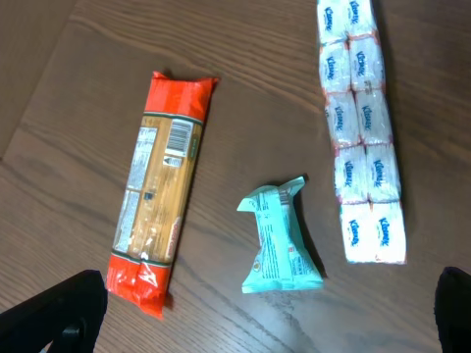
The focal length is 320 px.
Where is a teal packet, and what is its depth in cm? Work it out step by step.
Pixel: (284, 271)
Edges: (276, 188), (282, 290)
Size in the image = √((282 − 276)² + (290 − 188)²) = 102 px
Real size ≈ 10.9 cm
Distance = focal length × real size ÷ size in the image = 320 × 10.9 ÷ 102 = 34.2 cm
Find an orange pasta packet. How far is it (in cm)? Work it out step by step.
Pixel: (171, 128)
Edges: (132, 301), (183, 81)
Size in the image = √((183 − 132)² + (301 − 81)²) = 226 px
Real size ≈ 27.4 cm
Distance = focal length × real size ÷ size in the image = 320 × 27.4 ÷ 226 = 38.8 cm
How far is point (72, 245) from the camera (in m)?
0.455
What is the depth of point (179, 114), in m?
0.394
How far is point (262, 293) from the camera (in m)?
0.371
